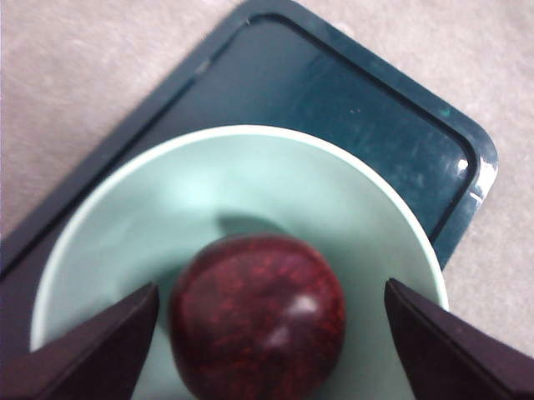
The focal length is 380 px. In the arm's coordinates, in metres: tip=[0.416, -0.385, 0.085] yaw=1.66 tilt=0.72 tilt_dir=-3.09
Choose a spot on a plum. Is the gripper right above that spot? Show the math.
Plum: at (259, 320)
Going straight down, the gripper lands at: (276, 291)
Offset right in the picture ≈ -0.005 m
Offset up in the picture ≈ -0.010 m
Picture right, in the arm's axes = (cos(yaw), sin(yaw)) = (cos(1.66), sin(1.66)) = (-0.089, 0.996)
Picture up, in the arm's axes = (-sin(yaw), cos(yaw)) = (-0.996, -0.089)
Move = offset right × picture right + offset up × picture up = -0.005 × (-0.089, 0.996) + (-0.010) × (-0.996, -0.089) = (0.010, -0.004) m
New position = tip + move = (0.416, -0.385) + (0.010, -0.004) = (0.426, -0.389) m
Distance to move = √(0.010² + (-0.004)²) = 0.011 m
Lined up (within 0.02 m)? 0.011 < 0.02, so yes
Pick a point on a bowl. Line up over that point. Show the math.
Bowl: at (126, 226)
Going straight down, the gripper lands at: (276, 291)
Offset right in the picture ≈ -0.051 m
Offset up in the picture ≈ 0.024 m
Picture right, in the arm's axes = (cos(yaw), sin(yaw)) = (cos(1.66), sin(1.66)) = (-0.089, 0.996)
Picture up, in the arm's axes = (-sin(yaw), cos(yaw)) = (-0.996, -0.089)
Move = offset right × picture right + offset up × picture up = -0.051 × (-0.089, 0.996) + 0.024 × (-0.996, -0.089) = (-0.019, -0.053) m
New position = tip + move = (0.416, -0.385) + (-0.019, -0.053) = (0.397, -0.438) m
Distance to move = √((-0.019)² + (-0.053)²) = 0.056 m
Lined up to begin with (within 0.02 m)? 0.056 ≥ 0.02, so no
